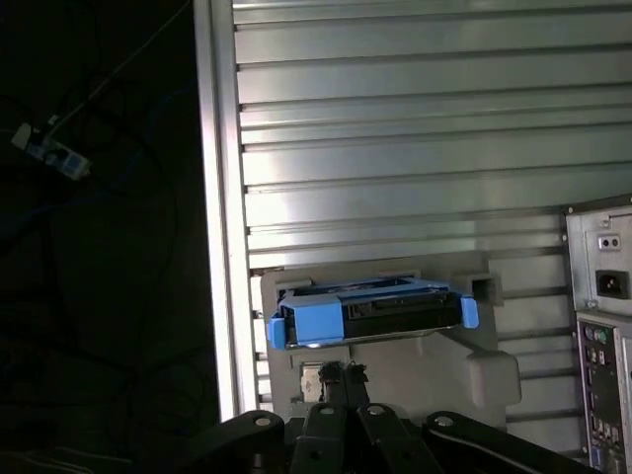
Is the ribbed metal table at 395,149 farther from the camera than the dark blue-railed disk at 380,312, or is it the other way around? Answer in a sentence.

Between the ribbed metal table at 395,149 and the dark blue-railed disk at 380,312, the greater distance from the camera belongs to the ribbed metal table.

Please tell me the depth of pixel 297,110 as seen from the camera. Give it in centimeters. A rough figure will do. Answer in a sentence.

The depth of pixel 297,110 is 37 centimeters.

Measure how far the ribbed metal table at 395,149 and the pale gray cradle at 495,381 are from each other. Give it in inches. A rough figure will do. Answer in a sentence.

The distance from the ribbed metal table at 395,149 to the pale gray cradle at 495,381 is 9 inches.

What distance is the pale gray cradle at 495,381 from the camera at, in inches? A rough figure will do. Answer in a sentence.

Seen from the camera, the pale gray cradle at 495,381 lies at a depth of 9 inches.

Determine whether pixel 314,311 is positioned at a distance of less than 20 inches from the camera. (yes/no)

yes

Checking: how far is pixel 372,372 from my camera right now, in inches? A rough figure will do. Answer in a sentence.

From where the picture was taken, pixel 372,372 is about 14 inches away.

